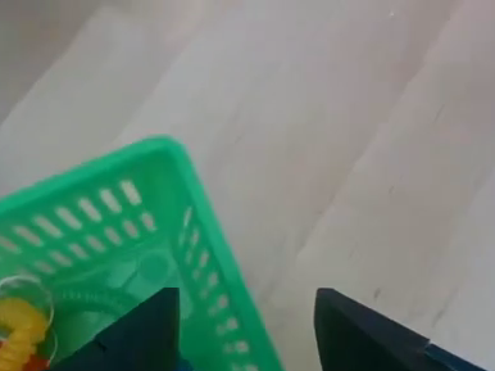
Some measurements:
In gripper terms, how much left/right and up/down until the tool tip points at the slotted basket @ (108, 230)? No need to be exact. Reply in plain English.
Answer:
Roughly 5cm to the left and 0cm up.
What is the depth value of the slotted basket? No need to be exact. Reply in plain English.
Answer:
Estimated at 15cm.
